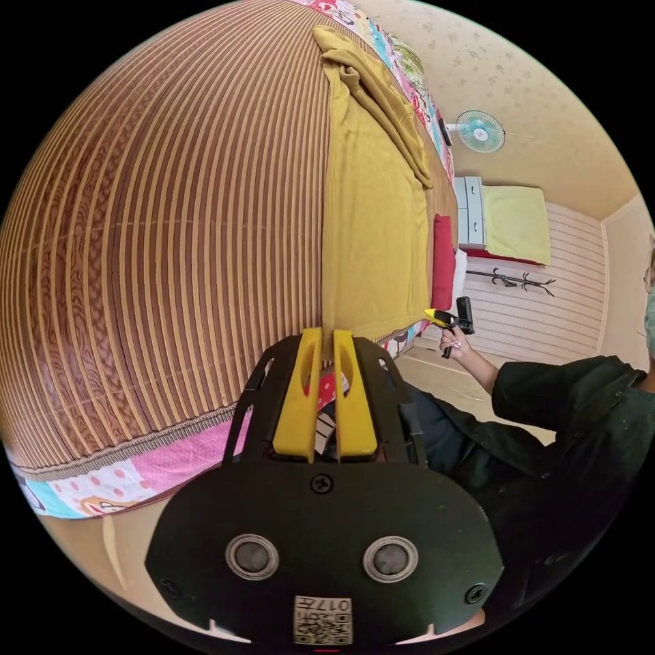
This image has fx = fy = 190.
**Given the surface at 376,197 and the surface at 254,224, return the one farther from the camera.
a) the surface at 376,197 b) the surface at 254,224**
a) the surface at 376,197

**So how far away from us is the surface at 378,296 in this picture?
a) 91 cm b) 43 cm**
b) 43 cm

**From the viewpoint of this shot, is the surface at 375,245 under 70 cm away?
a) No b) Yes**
b) Yes

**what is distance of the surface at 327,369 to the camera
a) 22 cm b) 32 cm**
b) 32 cm

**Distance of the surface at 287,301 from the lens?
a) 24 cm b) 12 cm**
a) 24 cm

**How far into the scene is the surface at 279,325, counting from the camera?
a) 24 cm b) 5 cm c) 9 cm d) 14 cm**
a) 24 cm

